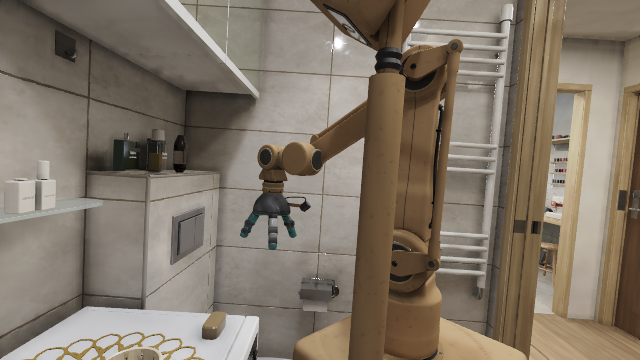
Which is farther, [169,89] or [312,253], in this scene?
[312,253]

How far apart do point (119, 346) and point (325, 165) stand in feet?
2.844

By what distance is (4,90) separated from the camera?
53.5 cm

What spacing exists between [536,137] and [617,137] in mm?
2332

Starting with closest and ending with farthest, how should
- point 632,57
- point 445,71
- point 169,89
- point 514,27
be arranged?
1. point 445,71
2. point 169,89
3. point 514,27
4. point 632,57

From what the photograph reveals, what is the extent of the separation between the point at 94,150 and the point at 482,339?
103.6 centimetres

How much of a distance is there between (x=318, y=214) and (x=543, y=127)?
92.5 centimetres

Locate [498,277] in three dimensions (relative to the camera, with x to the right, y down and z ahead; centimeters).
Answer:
(71.8, 39.2, 116.6)

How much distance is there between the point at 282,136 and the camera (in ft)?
3.998

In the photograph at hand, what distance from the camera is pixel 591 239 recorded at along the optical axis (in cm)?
261.7

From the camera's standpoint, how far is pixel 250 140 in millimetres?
1221

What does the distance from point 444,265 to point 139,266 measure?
1116mm

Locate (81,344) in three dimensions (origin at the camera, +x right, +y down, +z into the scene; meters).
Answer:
(-0.465, 0.321, 0.566)

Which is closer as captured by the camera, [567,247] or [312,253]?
[312,253]

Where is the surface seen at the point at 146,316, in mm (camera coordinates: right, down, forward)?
(-406, 320, 679)

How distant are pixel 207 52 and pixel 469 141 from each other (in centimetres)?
103.7

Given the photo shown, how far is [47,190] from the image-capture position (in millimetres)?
501

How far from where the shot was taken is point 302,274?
1.244 meters

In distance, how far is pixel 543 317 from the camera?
2.629 metres

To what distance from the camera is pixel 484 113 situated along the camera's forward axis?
120.3cm

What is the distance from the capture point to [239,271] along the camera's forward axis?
1247 millimetres

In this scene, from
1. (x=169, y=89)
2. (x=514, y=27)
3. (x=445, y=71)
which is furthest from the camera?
(x=514, y=27)

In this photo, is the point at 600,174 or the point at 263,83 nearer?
the point at 263,83
